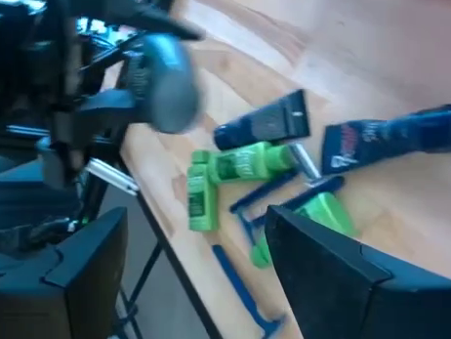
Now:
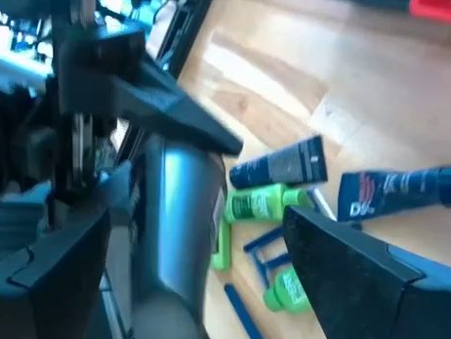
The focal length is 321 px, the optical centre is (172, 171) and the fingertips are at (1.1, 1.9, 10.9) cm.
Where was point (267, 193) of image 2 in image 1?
[251, 152]
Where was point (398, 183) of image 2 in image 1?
[380, 131]
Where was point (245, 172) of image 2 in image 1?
[229, 132]
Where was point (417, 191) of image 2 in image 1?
[398, 139]
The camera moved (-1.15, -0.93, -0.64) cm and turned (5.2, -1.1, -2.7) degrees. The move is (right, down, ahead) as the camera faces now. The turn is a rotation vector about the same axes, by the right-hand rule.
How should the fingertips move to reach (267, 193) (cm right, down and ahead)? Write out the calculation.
In image 1: (251, 152)
Lens distortion: small
With the camera's turn undone = (251, 152) rotated by (-5.2, 1.1, 2.7) degrees = (258, 185)
Disparity in x = 258 - 267 = -9 px, too small to triangulate
Depth by eye: about 31.4 cm
Right of the camera = (x - centre x) * depth / focal length = (267 - 172) * 31.4 / 321 = 9.3 cm
Down from the camera = (y - centre y) * depth / focal length = (193 - 171) * 31.4 / 321 = 2.2 cm
Offset = (right, down, depth) - fingertips = (9.3, 2.2, 31.4) - (1.1, 1.9, 10.9) = (8.2, 0.3, 20.5) cm
If I closed now, would that point be between the fingertips? no
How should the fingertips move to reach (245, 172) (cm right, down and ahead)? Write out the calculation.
In image 1: (229, 132)
Lens distortion: small
With the camera's turn undone = (229, 132) rotated by (-5.2, 1.1, 2.7) degrees = (236, 164)
Disparity in x = 236 - 245 = -9 px, too small to triangulate
Depth by eye: about 35.5 cm
Right of the camera = (x - centre x) * depth / focal length = (245 - 172) * 35.5 / 321 = 8.1 cm
Down from the camera = (y - centre y) * depth / focal length = (172 - 171) * 35.5 / 321 = 0.1 cm
Offset = (right, down, depth) - fingertips = (8.1, 0.1, 35.5) - (1.1, 1.9, 10.9) = (7.0, -1.8, 24.6) cm
If I closed now, would that point be between the fingertips? no
